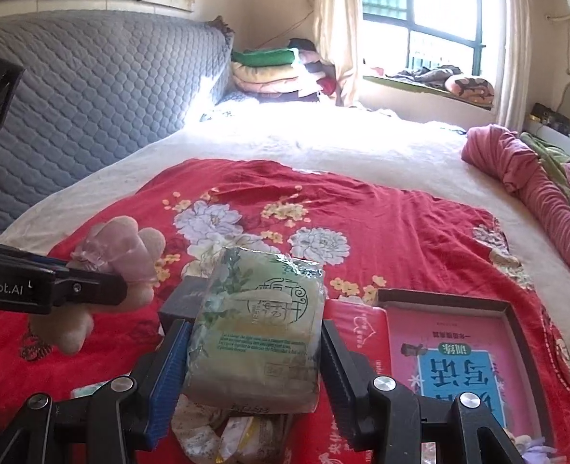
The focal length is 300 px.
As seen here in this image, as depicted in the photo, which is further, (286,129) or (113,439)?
(286,129)

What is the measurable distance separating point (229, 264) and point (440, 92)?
10.425 ft

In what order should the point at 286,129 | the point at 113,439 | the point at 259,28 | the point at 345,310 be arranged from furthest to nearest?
1. the point at 259,28
2. the point at 286,129
3. the point at 345,310
4. the point at 113,439

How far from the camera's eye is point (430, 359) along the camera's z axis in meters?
0.302

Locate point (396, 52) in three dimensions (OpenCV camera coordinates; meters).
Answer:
(1.360, -2.121, 2.902)

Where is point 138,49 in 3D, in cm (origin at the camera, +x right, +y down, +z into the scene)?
(-55.1, -73.0, 90.5)

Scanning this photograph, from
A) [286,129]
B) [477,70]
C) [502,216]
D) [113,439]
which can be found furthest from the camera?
[477,70]

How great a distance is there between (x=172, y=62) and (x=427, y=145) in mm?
1199

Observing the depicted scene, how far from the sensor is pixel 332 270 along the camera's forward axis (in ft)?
1.446

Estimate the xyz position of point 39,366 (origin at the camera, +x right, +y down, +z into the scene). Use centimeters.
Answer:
(-29.6, 16.1, 24.3)

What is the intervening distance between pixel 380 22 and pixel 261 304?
3.831m

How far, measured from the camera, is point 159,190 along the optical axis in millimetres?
629

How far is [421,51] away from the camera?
9.259 feet

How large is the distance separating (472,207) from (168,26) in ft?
4.744

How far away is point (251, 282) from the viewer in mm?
121

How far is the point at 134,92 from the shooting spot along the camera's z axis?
926 mm

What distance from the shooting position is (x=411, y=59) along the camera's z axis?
290.5 cm

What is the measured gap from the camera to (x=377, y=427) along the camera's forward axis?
0.061m

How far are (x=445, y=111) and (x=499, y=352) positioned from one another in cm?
291.2

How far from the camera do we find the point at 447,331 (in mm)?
336

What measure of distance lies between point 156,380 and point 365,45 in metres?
3.776

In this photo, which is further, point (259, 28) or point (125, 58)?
point (259, 28)

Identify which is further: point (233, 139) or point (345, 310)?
point (233, 139)
